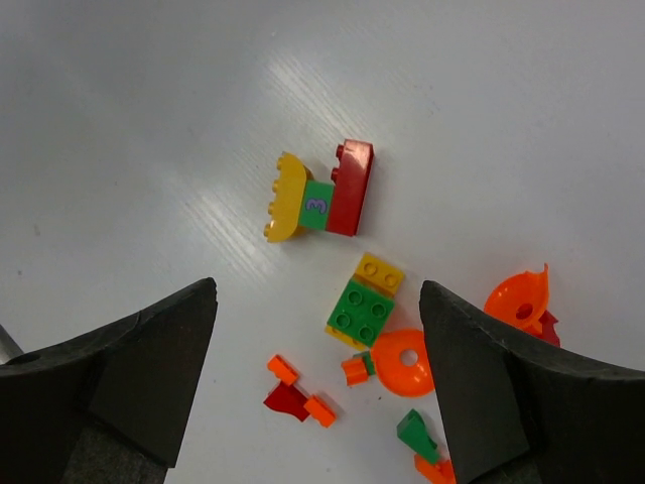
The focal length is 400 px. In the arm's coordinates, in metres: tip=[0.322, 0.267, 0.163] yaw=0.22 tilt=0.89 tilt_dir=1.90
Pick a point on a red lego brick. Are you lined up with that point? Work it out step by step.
Red lego brick: at (355, 155)
Going straight down, the gripper lands at: (353, 265)
Offset right in the picture ~ 0.004 m
Offset up in the picture ~ 0.075 m
Picture right, in the arm's axes = (cos(yaw), sin(yaw)) = (cos(0.22), sin(0.22)) = (0.976, 0.218)
Picture up, in the arm's axes = (-sin(yaw), cos(yaw)) = (-0.218, 0.976)
Move = offset right * picture right + offset up * picture up = 0.004 * (0.976, 0.218) + 0.075 * (-0.218, 0.976) = (-0.012, 0.074) m
Target = tip + move = (0.322, 0.267) + (-0.012, 0.074) = (0.310, 0.341) m
Distance to move = sqrt((-0.012)**2 + 0.074**2) = 0.075 m
Lined up (within 0.02 m)? 0.075 >= 0.02, so no
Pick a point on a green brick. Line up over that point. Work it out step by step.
Green brick: at (316, 201)
Going straight down, the gripper lands at: (353, 265)
Offset right in the picture ~ -0.022 m
Offset up in the picture ~ 0.045 m
Picture right, in the arm's axes = (cos(yaw), sin(yaw)) = (cos(0.22), sin(0.22)) = (0.976, 0.218)
Picture up, in the arm's axes = (-sin(yaw), cos(yaw)) = (-0.218, 0.976)
Move = offset right * picture right + offset up * picture up = -0.022 * (0.976, 0.218) + 0.045 * (-0.218, 0.976) = (-0.031, 0.039) m
Target = tip + move = (0.322, 0.267) + (-0.031, 0.039) = (0.291, 0.306) m
Distance to move = sqrt((-0.031)**2 + 0.039**2) = 0.050 m
Lined up already (within 0.02 m)? 0.050 >= 0.02, so no
